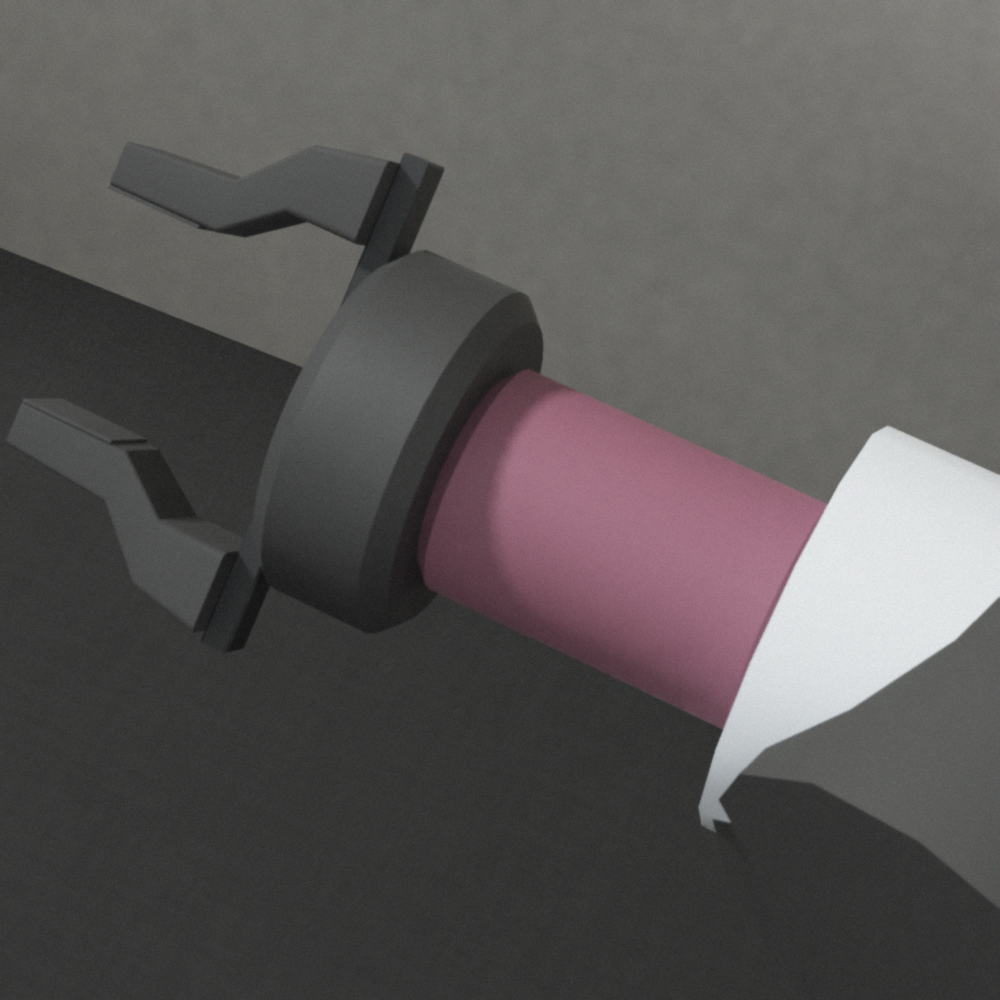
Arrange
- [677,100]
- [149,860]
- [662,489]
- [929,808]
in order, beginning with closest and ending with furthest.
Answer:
[929,808] → [662,489] → [677,100] → [149,860]

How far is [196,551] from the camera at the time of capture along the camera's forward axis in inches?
20.99

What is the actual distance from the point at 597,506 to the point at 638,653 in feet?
0.092

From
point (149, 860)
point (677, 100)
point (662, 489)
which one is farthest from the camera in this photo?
point (149, 860)

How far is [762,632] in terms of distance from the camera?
1.623 feet

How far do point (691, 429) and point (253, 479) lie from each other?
5.12 inches

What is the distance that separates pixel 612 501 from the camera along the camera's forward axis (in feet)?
1.648

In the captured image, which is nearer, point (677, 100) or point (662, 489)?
point (662, 489)

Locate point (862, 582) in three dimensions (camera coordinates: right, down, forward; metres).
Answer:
(0.063, 0.014, 0.475)

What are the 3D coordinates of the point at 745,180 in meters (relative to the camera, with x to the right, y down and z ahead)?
(0.056, -0.072, 0.623)

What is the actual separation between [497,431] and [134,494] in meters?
0.078

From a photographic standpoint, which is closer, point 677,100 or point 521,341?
point 521,341

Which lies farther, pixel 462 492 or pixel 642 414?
pixel 642 414

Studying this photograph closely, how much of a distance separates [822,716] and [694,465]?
59 mm

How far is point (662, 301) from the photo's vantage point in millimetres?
678

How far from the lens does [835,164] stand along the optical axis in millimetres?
603

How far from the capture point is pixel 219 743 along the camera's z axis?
28.68 inches

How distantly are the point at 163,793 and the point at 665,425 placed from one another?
16.3cm

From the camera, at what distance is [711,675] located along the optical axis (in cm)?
50.0

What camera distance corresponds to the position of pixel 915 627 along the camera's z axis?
0.472 meters

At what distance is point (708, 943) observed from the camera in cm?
69.6

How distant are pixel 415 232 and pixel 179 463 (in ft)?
0.831

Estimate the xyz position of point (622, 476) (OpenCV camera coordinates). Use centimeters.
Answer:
(2.2, -0.4, 50.4)
